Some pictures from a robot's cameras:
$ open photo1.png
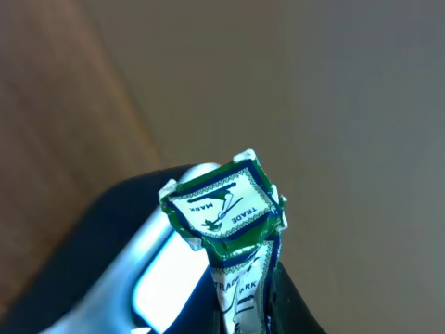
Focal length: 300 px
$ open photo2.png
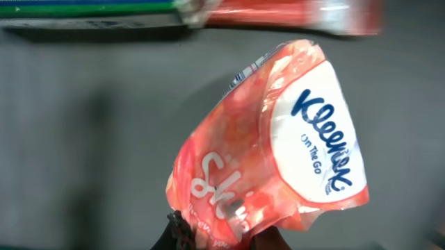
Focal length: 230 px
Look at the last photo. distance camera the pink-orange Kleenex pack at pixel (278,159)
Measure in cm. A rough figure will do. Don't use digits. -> seven centimetres
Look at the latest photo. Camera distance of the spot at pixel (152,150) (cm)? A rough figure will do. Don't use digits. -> thirteen centimetres
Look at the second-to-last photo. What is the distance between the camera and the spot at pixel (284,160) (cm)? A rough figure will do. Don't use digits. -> twenty-six centimetres
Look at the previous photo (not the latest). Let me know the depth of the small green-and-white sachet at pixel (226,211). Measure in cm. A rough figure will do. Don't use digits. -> seven centimetres
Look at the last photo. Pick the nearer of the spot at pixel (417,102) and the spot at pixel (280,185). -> the spot at pixel (280,185)
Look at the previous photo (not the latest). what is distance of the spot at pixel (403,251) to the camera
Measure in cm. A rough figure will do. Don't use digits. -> twenty-nine centimetres
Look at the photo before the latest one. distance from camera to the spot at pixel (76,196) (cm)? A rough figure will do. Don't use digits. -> twenty-one centimetres
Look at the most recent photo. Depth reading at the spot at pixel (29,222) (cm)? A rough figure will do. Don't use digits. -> thirteen centimetres
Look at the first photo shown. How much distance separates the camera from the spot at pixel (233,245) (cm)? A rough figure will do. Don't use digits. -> seven centimetres
